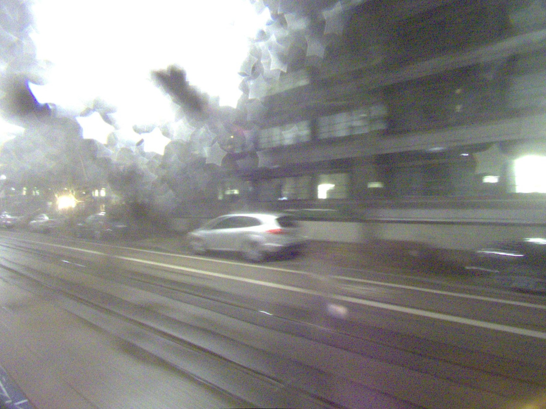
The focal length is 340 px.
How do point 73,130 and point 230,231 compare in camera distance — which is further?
point 73,130

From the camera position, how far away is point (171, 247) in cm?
1418

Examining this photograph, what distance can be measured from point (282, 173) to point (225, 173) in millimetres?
7590

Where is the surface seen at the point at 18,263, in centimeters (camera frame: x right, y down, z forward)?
(-728, 166, 956)

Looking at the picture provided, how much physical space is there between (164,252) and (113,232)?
6.40m

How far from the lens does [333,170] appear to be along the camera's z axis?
74.8ft

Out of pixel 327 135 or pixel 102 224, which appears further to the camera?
pixel 327 135

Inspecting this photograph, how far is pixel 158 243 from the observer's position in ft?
49.0

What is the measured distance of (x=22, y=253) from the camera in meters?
11.9

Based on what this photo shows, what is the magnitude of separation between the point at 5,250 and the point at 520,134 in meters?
24.0

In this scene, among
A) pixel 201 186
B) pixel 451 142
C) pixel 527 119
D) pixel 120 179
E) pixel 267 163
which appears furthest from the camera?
pixel 120 179

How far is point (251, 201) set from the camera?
2759cm

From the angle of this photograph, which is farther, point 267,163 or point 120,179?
point 120,179

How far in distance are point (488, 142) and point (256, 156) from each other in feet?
54.8

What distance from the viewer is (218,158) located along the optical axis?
30.4 metres

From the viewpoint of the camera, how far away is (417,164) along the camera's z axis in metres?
20.1

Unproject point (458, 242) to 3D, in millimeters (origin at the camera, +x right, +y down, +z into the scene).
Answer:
(6055, 1226, 11335)

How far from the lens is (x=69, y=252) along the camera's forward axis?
1214 cm

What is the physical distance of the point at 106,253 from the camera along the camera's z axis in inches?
474

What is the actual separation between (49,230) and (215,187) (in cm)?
1418

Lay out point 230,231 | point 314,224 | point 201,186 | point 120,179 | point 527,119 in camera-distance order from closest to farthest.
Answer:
point 230,231, point 314,224, point 527,119, point 201,186, point 120,179

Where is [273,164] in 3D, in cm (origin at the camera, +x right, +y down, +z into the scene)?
(2, -318, 2774)

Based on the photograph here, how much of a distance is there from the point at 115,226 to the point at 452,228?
15350 mm
